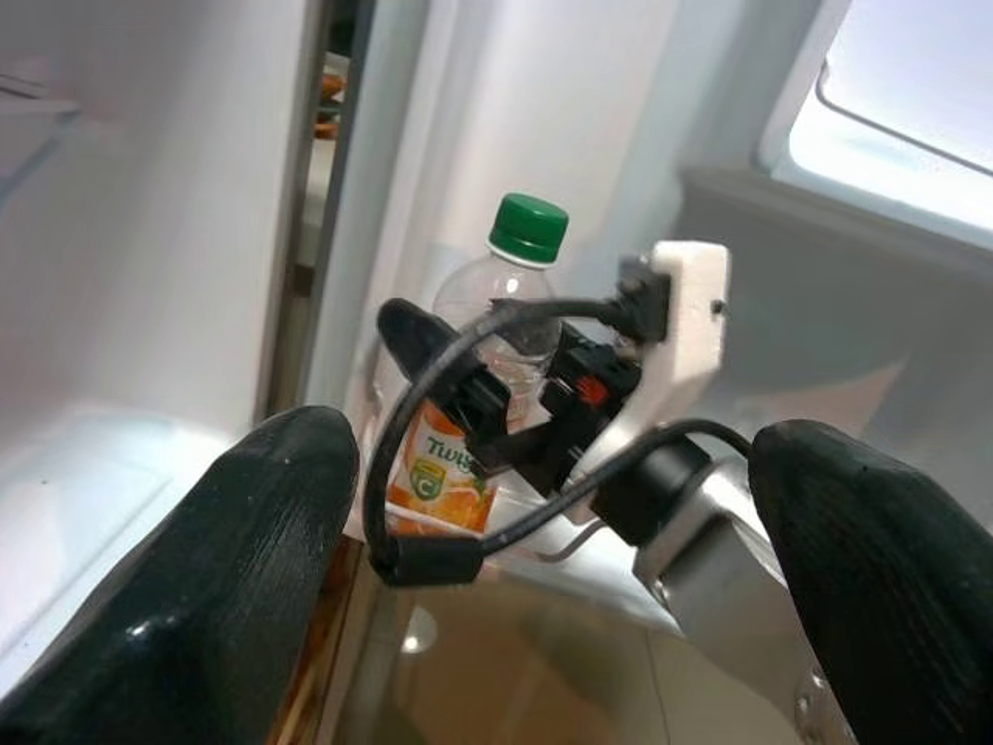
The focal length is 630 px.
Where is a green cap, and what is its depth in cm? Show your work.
Position in the image: (529, 225)
Opposite edges: (497, 217), (560, 239)
Span in pixels = sqrt((560 - 497)**2 + (239 - 217)**2) = 67 px
Actual span ~ 2.8 cm
Depth = focal length * actual span / span in pixels = 630 * 2.8 / 67 = 26.3 cm
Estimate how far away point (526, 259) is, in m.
0.262
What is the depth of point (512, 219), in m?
0.257
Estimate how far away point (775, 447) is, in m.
0.095
